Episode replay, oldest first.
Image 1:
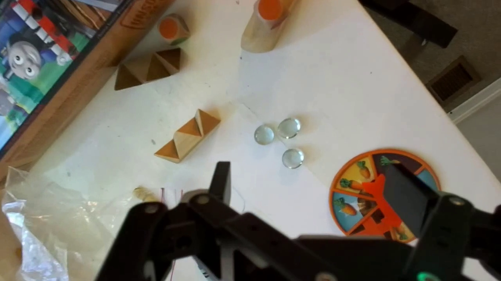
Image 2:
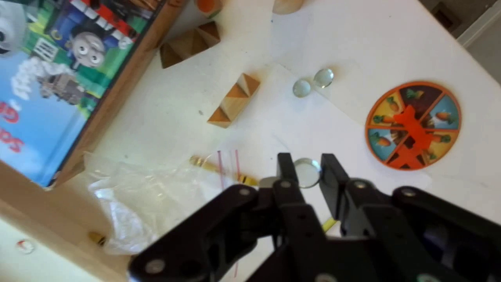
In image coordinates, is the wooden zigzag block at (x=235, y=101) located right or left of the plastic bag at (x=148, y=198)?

right

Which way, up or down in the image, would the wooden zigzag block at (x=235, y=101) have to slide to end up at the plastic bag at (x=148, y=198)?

down

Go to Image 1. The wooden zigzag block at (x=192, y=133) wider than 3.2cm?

No.

